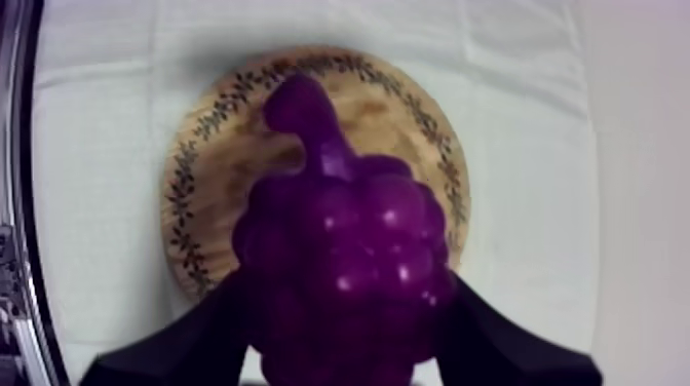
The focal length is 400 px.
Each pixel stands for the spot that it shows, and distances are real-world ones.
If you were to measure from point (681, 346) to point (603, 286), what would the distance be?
0.152m

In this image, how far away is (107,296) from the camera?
1.025 feet

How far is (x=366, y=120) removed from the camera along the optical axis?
0.381 metres

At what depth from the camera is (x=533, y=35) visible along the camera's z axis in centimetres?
43.7

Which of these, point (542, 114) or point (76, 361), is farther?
point (542, 114)

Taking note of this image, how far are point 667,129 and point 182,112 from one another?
557 mm

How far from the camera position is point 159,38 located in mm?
318

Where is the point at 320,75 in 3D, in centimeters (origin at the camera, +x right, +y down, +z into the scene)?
(-3.3, -11.2, 36.3)

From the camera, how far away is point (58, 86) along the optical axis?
0.290m

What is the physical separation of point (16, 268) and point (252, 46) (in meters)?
0.317

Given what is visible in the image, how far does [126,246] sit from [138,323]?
7.5 cm

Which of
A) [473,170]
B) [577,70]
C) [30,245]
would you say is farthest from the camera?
[577,70]

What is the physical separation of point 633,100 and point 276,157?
458 mm

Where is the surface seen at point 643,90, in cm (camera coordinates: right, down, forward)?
(37.9, -13.7, 41.5)

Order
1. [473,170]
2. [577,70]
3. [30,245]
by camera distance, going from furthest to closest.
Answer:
[577,70]
[473,170]
[30,245]

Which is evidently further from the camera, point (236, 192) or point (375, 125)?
point (375, 125)

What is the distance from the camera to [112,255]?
31.4 centimetres

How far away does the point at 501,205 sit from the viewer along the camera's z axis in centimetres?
43.0

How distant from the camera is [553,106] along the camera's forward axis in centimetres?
44.9

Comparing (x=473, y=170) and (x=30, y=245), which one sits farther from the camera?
(x=473, y=170)

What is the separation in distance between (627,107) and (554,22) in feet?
0.497

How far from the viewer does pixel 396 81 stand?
383 mm

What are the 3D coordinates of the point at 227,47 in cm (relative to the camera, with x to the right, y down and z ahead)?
(-11.9, -13.6, 33.8)
